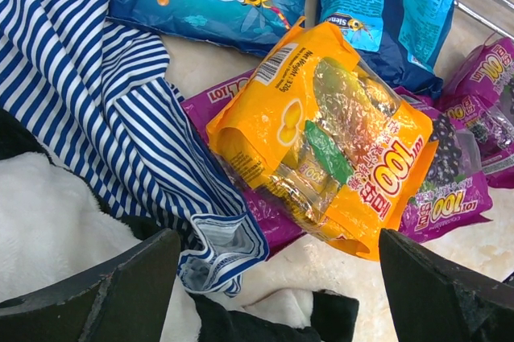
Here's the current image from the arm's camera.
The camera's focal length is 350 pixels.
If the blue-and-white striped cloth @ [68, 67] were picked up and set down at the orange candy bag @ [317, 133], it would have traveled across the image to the right.
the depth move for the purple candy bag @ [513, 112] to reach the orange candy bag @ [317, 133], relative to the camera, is closer
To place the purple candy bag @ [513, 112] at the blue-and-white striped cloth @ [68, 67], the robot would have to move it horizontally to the left in the image.
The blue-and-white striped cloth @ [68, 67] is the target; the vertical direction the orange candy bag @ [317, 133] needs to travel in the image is up.
